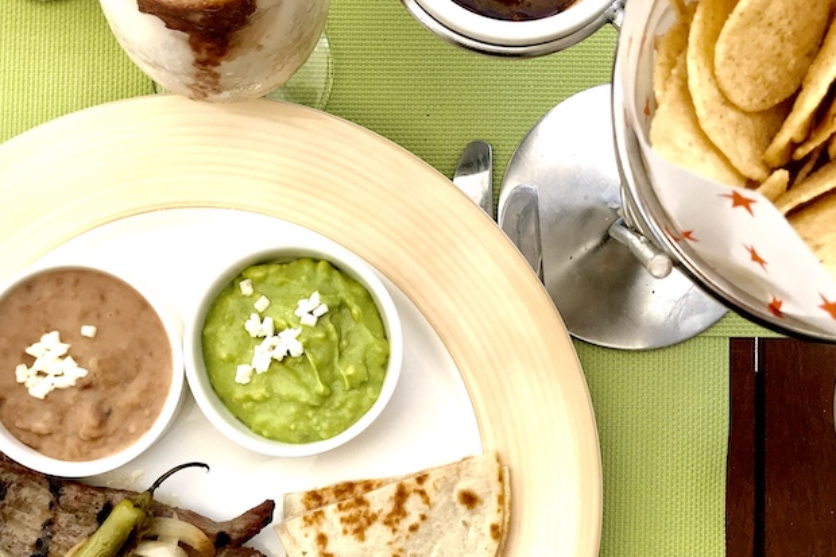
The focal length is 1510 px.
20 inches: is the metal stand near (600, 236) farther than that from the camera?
yes
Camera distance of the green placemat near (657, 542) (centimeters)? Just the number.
65.5
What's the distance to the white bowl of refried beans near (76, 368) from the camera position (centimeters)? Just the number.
58.7
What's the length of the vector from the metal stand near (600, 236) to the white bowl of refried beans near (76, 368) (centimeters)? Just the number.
23.4
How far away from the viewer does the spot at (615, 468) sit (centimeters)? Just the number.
65.6
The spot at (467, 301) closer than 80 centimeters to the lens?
yes
